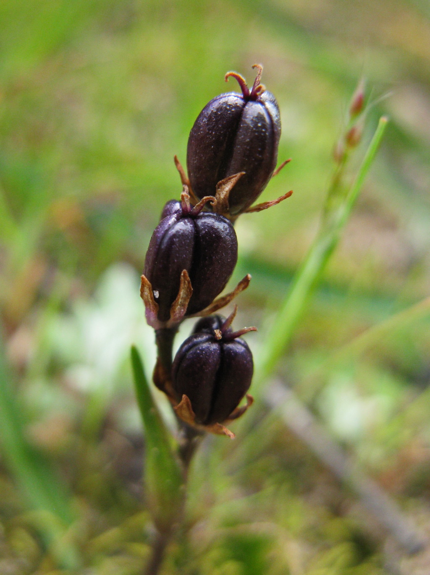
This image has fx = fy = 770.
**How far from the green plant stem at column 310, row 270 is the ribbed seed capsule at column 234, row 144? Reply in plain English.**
Around 24 millimetres.

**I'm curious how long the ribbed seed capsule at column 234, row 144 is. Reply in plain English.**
close to 11 millimetres

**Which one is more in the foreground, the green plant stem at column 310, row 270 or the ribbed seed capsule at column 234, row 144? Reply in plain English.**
the ribbed seed capsule

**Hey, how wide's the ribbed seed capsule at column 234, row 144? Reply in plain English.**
About 6 millimetres.

